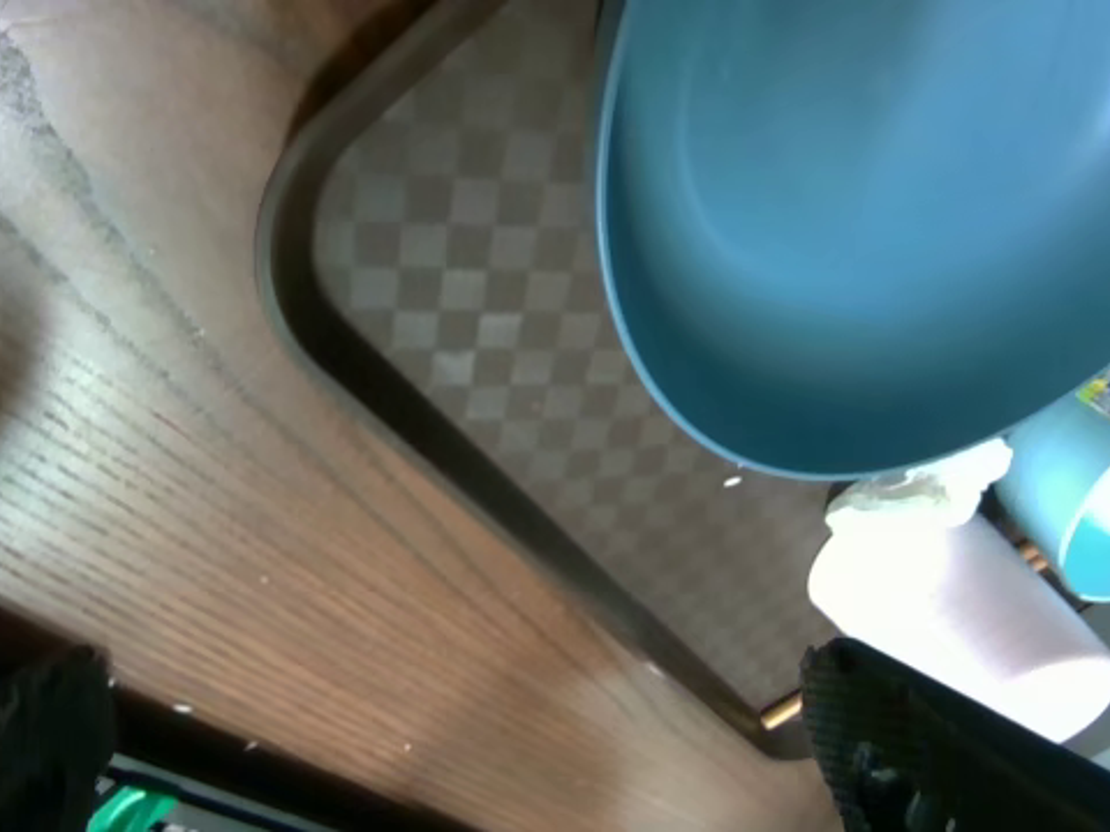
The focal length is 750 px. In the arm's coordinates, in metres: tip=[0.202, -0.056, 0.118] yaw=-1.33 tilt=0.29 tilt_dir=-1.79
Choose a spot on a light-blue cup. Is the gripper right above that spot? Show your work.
Light-blue cup: pixel (1090, 488)
Going straight down, the gripper lands at: (323, 283)
Offset right in the picture ~ 0.248 m
Offset up in the picture ~ -0.079 m
Picture right, in the arm's axes = (cos(yaw), sin(yaw)) = (cos(-1.33), sin(-1.33)) = (0.238, -0.971)
Picture up, in the arm's axes = (-sin(yaw), cos(yaw)) = (0.971, 0.238)
Move = offset right * picture right + offset up * picture up = 0.248 * (0.238, -0.971) + (-0.079) * (0.971, 0.238) = (-0.018, -0.260) m
Goal = tip + move = (0.202, -0.056) + (-0.018, -0.260) = (0.184, -0.316) m
Distance to move = sqrt((-0.018)**2 + (-0.260)**2) = 0.261 m
Lined up (within 0.02 m)? 0.261 >= 0.02, so no
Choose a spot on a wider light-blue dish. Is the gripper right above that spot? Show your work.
Wider light-blue dish: pixel (891, 169)
Going straight down, the gripper lands at: (323, 283)
Offset right in the picture ~ 0.165 m
Offset up in the picture ~ 0.022 m
Picture right, in the arm's axes = (cos(yaw), sin(yaw)) = (cos(-1.33), sin(-1.33)) = (0.238, -0.971)
Picture up, in the arm's axes = (-sin(yaw), cos(yaw)) = (0.971, 0.238)
Move = offset right * picture right + offset up * picture up = 0.165 * (0.238, -0.971) + 0.022 * (0.971, 0.238) = (0.061, -0.155) m
Goal = tip + move = (0.202, -0.056) + (0.061, -0.155) = (0.263, -0.211) m
Distance to move = sqrt(0.061**2 + (-0.155)**2) = 0.167 m
Lined up (within 0.02 m)? 0.167 >= 0.02, so no
